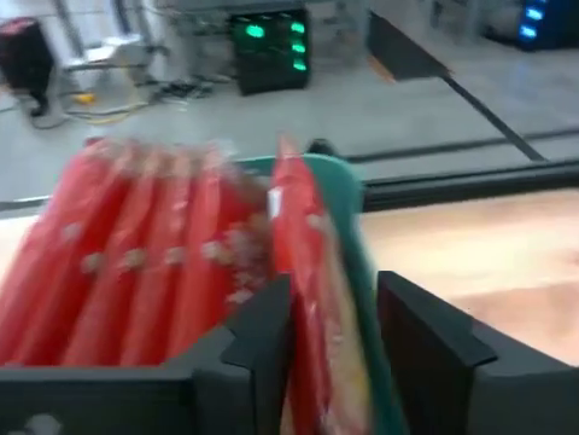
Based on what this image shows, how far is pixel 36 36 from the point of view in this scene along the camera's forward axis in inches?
96.99

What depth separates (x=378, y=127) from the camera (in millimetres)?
2125

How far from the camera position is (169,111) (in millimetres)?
2338

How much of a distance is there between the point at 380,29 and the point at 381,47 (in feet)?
1.481

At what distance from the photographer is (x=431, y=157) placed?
1868 mm

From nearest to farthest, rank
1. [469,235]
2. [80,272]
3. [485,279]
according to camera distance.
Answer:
[80,272]
[485,279]
[469,235]

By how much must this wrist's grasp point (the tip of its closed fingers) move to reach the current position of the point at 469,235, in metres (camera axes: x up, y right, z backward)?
(0.006, 0.131, -0.198)

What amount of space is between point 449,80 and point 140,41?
219.2 cm

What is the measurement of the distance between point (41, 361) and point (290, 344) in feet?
0.257

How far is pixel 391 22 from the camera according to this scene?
11.713ft

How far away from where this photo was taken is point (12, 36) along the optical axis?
2.332 m

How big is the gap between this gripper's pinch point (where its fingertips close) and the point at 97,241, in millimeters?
95

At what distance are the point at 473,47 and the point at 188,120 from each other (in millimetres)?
2330

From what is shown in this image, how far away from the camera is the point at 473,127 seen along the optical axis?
208.8 centimetres

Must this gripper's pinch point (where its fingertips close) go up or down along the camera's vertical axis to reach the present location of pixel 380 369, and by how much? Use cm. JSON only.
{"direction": "down", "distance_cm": 5.6}

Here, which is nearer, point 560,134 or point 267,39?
point 560,134

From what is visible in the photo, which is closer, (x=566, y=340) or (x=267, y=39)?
(x=566, y=340)

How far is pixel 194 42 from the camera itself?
2.676 meters

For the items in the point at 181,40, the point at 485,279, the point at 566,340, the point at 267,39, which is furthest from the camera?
the point at 181,40

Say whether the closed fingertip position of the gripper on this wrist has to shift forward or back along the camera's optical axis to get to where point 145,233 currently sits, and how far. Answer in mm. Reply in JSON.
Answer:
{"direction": "forward", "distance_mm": 43}

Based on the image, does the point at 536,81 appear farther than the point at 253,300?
Yes

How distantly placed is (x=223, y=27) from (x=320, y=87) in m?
0.725

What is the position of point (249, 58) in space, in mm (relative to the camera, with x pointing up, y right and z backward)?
(975, -247, -2410)

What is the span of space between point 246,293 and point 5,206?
1962 mm

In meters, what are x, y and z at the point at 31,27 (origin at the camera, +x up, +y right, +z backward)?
(1.176, -1.593, -2.438)

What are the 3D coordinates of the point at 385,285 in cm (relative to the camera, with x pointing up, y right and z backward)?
(-1.7, 2.3, -9.5)

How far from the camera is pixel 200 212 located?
0.156 m
